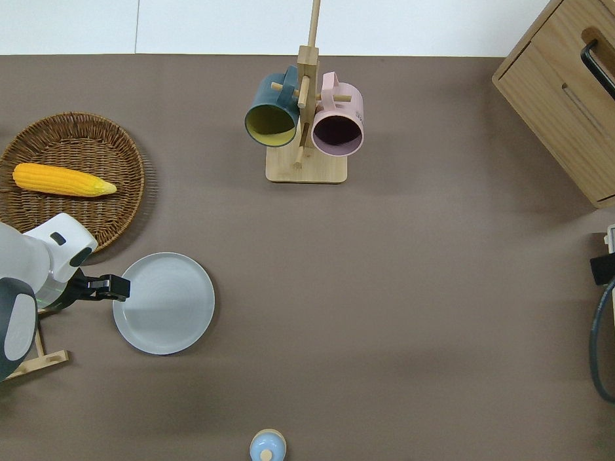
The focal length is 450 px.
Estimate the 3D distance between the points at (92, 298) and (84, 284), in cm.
4.4
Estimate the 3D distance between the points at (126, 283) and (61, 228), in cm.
15.4
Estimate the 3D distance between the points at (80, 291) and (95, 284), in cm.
2.5
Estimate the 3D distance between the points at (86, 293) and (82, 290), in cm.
2.7
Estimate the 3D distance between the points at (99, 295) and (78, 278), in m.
0.07
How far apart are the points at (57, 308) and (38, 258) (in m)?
0.12
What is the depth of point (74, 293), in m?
0.63
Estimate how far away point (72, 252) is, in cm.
58.0
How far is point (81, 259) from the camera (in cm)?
59.8
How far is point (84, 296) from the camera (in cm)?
67.8
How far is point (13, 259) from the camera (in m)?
0.49
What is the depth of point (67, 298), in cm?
62.2
